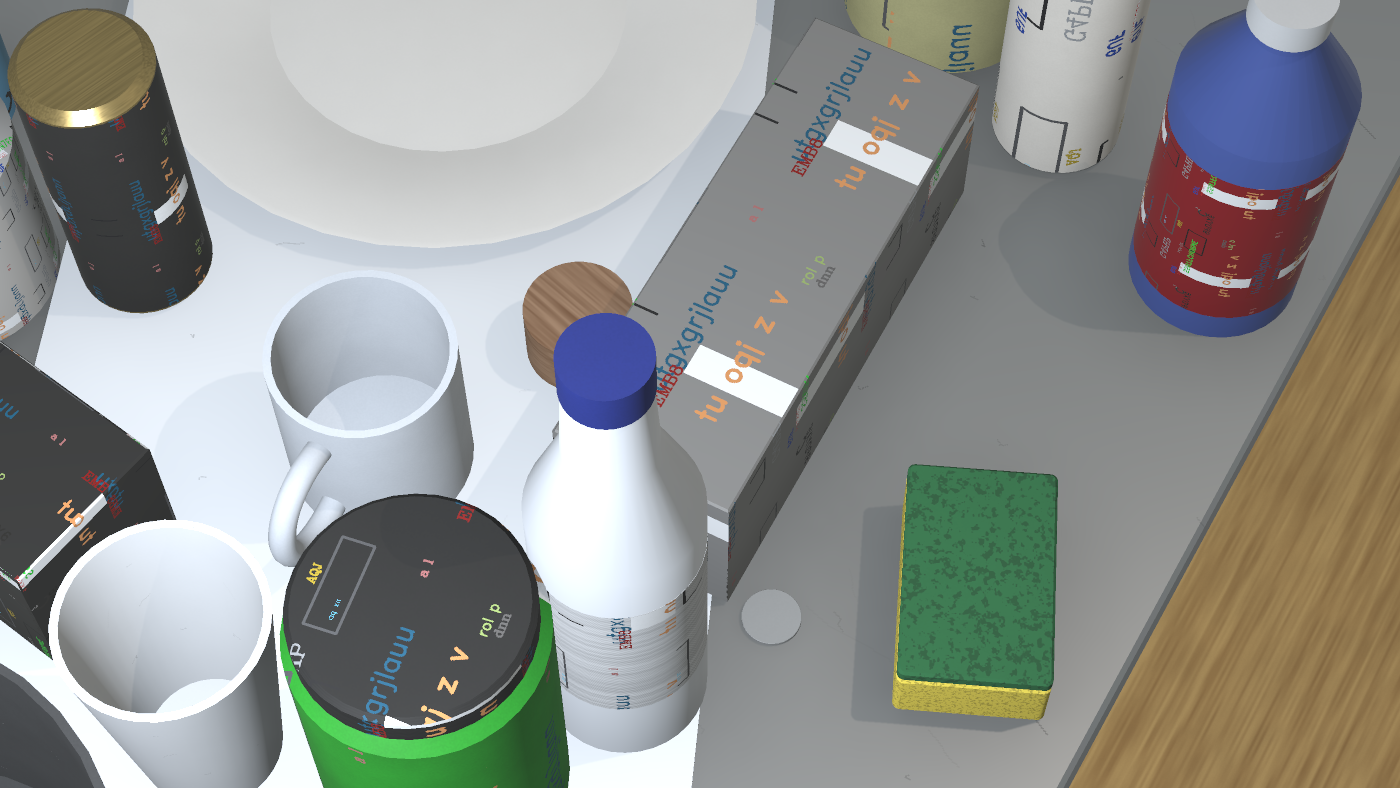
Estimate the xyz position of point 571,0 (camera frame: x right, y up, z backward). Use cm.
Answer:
(-5.5, 16.7, -112.0)

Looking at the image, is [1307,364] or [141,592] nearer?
[141,592]

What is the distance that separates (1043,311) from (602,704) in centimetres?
25.7

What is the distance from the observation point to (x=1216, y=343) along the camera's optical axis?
3.417 ft

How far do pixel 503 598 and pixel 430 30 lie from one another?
36.4cm

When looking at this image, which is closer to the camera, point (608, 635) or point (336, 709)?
point (336, 709)

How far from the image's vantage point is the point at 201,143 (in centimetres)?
106.9

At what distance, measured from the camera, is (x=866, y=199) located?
0.985 m

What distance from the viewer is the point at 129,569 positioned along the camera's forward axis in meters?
0.896

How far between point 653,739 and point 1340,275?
1.122 ft

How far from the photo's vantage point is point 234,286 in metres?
1.054

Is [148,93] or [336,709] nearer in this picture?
[336,709]

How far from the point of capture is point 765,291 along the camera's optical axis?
96.5 centimetres

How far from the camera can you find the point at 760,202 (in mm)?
984

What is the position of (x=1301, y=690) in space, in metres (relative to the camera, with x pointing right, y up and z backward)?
(0.396, -0.195, -1.735)

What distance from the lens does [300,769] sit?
952 millimetres

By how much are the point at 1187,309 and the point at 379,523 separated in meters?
0.358
